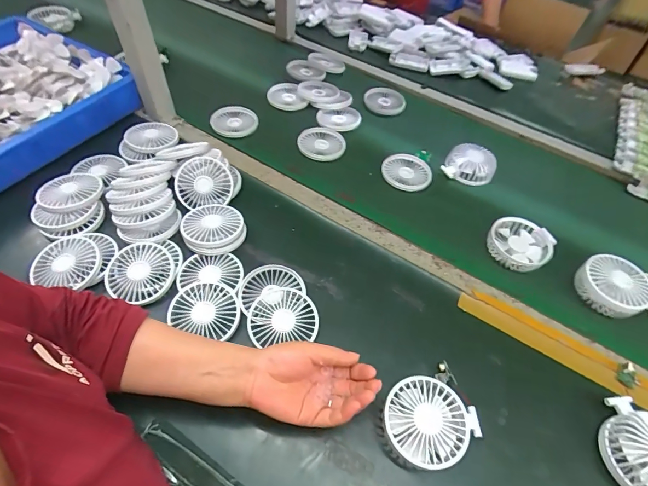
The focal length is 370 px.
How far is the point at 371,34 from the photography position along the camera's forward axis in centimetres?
101.6

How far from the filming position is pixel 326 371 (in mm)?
403

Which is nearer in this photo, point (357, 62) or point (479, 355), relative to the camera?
point (479, 355)

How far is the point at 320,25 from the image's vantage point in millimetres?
1055

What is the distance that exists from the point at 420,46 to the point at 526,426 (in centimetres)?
89.8

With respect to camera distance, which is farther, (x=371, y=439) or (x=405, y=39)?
(x=405, y=39)

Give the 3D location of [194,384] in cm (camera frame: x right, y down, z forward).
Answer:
(-13.1, 14.2, 36.8)

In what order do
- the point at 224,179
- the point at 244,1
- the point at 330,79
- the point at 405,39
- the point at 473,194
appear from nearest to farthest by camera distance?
1. the point at 224,179
2. the point at 473,194
3. the point at 330,79
4. the point at 405,39
5. the point at 244,1

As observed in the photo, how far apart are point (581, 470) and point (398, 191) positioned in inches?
17.87

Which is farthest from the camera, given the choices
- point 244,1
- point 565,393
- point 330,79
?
point 244,1

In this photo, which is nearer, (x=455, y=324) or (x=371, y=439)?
(x=371, y=439)

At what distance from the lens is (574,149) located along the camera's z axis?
0.77 m

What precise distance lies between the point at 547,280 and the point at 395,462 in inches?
15.22

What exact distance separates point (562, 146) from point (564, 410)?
0.57m

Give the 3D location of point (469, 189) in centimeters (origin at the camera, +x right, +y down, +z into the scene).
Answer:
(27.1, -10.0, 68.1)

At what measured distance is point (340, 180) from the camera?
2.219ft

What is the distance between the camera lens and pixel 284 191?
624mm

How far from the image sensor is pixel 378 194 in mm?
664

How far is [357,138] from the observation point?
2.385ft

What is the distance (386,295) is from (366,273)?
42 millimetres

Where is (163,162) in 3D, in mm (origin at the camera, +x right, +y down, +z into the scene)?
(-262, -132, 598)

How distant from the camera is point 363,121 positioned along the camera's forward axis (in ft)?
2.58

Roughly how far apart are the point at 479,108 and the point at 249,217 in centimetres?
60.6
